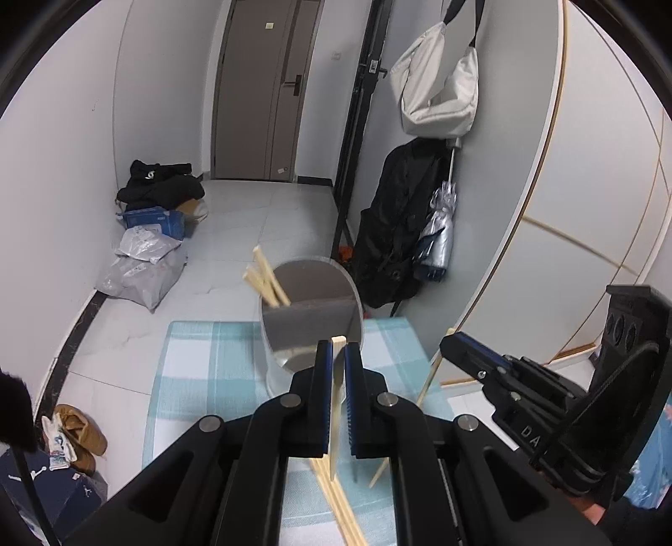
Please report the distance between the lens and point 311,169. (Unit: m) roughly 2.384 meters
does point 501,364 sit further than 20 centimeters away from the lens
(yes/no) no
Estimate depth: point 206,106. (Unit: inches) roughly 68.3 inches
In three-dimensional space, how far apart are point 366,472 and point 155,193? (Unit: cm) roughly 127.0 centimeters
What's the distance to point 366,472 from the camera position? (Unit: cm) roughly 26.1 centimeters
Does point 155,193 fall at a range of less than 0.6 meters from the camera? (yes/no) no
